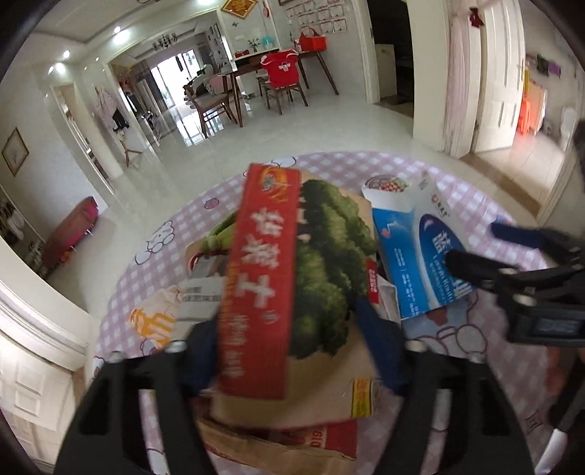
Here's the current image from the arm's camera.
Q: Which of these is closer to the viewer: pixel column 456, row 292 or pixel column 303, row 101?
Options: pixel column 303, row 101 | pixel column 456, row 292
A: pixel column 456, row 292
Q: quick q: pixel column 278, row 426 farther from cam than pixel column 337, row 83?
Options: No | Yes
A: No
Q: depth of pixel column 164, row 405
Options: 4.2 centimetres | 8.9 centimetres | 6.1 centimetres | 12.9 centimetres
A: 4.2 centimetres
